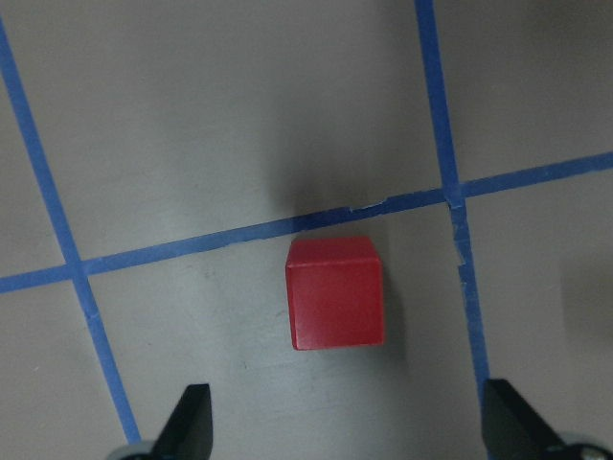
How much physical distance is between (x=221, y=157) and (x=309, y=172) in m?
0.053

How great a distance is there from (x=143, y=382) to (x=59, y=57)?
0.207 m

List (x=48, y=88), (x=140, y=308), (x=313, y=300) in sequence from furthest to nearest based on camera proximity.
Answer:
(x=140, y=308), (x=48, y=88), (x=313, y=300)

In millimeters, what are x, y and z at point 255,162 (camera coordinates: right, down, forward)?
(-32, -41, 263)

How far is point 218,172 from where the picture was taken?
265mm

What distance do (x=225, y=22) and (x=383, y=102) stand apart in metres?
0.099

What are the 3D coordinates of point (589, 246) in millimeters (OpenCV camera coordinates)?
(172, 9, 271)

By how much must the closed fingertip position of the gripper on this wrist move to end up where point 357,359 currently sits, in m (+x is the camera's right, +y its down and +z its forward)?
(0.019, 0.026, 0.130)

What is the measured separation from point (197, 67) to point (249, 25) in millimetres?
37

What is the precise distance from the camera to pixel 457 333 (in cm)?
28.5

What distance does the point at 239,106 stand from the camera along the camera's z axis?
0.840ft

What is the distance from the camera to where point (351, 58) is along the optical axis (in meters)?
0.249

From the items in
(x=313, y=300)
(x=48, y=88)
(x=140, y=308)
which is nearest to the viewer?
(x=313, y=300)

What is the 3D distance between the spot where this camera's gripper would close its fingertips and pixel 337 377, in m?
0.139

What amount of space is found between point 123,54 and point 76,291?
0.488 ft

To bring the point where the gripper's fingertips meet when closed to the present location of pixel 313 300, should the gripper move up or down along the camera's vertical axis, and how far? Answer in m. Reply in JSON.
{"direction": "up", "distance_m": 0.022}

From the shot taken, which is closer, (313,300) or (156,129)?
(313,300)

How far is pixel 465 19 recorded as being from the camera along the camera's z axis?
0.801 ft

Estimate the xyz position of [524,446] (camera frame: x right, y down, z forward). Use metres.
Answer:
(0.056, 0.056, 0.116)

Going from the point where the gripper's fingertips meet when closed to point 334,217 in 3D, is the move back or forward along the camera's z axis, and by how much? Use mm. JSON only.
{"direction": "forward", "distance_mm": 110}

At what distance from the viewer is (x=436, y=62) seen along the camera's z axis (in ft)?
0.817

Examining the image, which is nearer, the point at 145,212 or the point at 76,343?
the point at 145,212

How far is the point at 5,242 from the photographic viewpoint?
0.905ft

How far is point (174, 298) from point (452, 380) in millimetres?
189

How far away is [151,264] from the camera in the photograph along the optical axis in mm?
278

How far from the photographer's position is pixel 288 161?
26.3 centimetres
